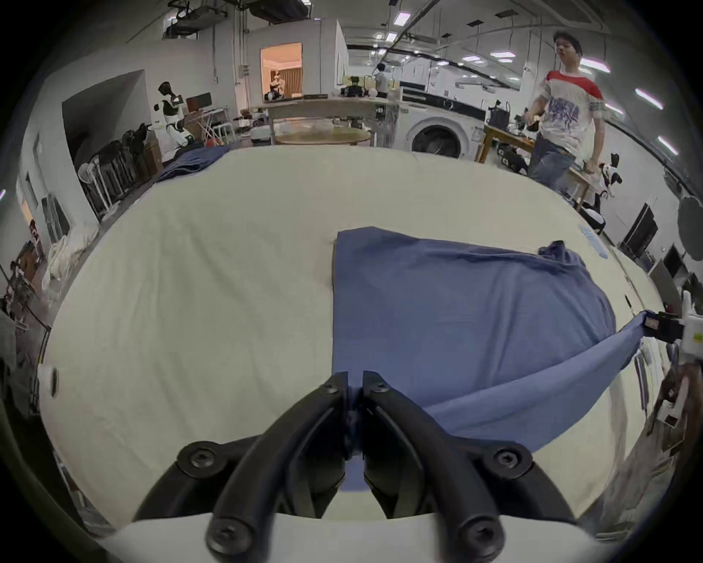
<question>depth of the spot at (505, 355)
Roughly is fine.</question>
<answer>Approximately 8 inches.</answer>
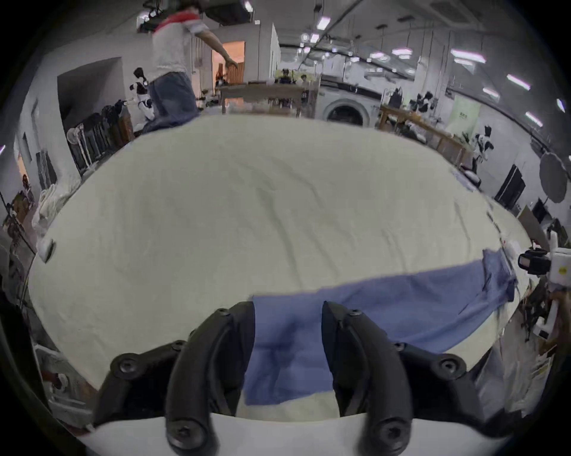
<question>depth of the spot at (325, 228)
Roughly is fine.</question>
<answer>Approximately 11 inches.</answer>
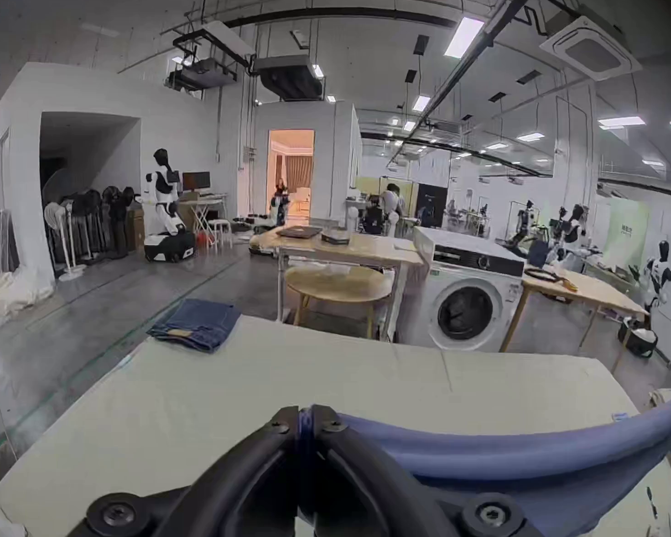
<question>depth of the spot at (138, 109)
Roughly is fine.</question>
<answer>Approximately 123 inches.</answer>
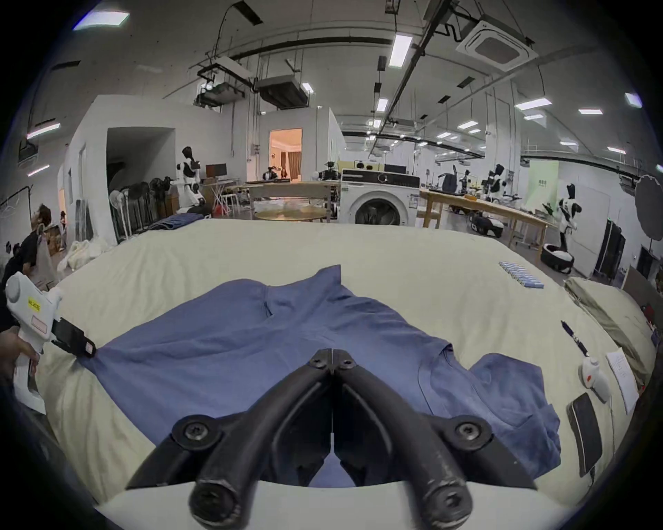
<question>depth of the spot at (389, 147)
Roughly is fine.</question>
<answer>Approximately 275 inches.</answer>
